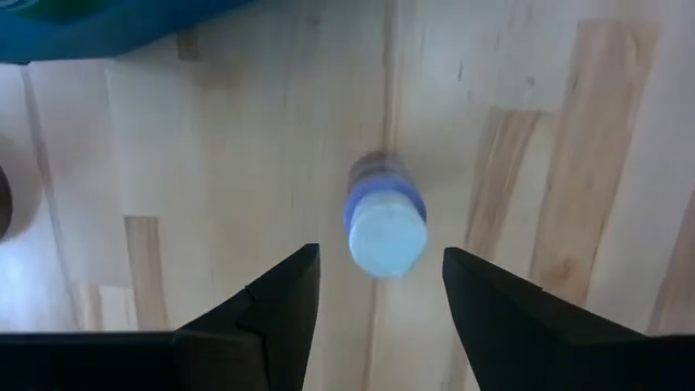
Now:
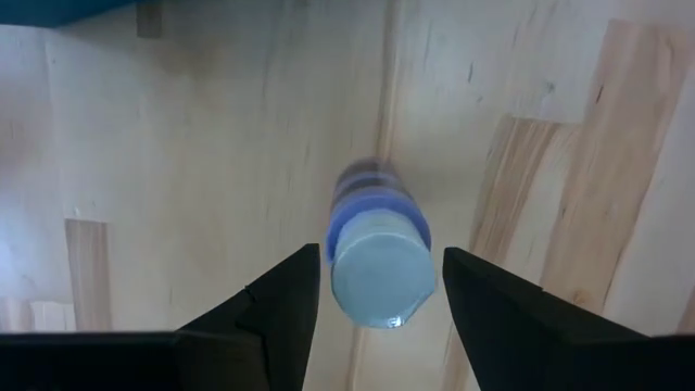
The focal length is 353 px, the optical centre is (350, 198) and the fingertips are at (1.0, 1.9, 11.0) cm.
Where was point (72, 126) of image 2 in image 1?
[127, 138]
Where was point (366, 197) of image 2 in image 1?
[374, 181]
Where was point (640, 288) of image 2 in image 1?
[623, 255]
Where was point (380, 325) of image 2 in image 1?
[390, 275]
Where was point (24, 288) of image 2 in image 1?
[92, 274]
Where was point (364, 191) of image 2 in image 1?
[373, 177]
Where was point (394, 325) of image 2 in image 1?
[399, 276]
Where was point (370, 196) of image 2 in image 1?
[378, 180]
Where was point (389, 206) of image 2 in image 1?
[393, 188]
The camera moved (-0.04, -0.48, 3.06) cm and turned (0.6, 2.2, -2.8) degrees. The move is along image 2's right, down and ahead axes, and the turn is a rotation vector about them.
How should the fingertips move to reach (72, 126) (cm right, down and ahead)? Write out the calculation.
Same point in image 1: (127, 138)
Lens distortion: small
Corrected for the turn = (127, 138) rotated by (-0.6, -2.2, 2.8) degrees = (111, 129)
Parallax in x = 111 - 72 = 39 px
Pixels from centre = 111 - 350 = -239 px
Depth = (focal length * move right - pixels from centre * move ahead) / parallax = (353 * (-0.04) - (-239) * 3.06) / 39 = (-14.12 - (-731.34)) / 39 = 717.22 / 39 = 18.4 cm
Right of the camera: about -14.7 cm
Down from the camera: about -3.8 cm
From the fingertips = (right, down, depth) - fingertips = (-14.7, -3.8, 18.4) - (1.0, 1.9, 11.0) = (-15.7, -5.7, 7.4) cm
Is that point where the fingertips would close? no
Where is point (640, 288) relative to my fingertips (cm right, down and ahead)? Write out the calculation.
Same point in image 1: (623, 255)
Lens distortion: small
Corrected for the turn = (623, 255) rotated by (-0.6, -2.2, 2.8) degrees = (599, 270)
Parallax in x = 599 - 640 = -41 px
Pixels from centre = 599 - 350 = 249 px
Depth = (focal length * move right - pixels from centre * move ahead) / parallax = (353 * (-0.04) - 249 * 3.06) / (-41) = (-14.12 - 761.94) / (-41) = -776.06 / (-41) = 18.9 cm
Right of the camera: about 15.7 cm
Down from the camera: about 4.9 cm
From the fingertips = (right, down, depth) - fingertips = (15.7, 4.9, 18.9) - (1.0, 1.9, 11.0) = (14.7, 3.0, 7.9) cm
Is that point where the fingertips would close? no
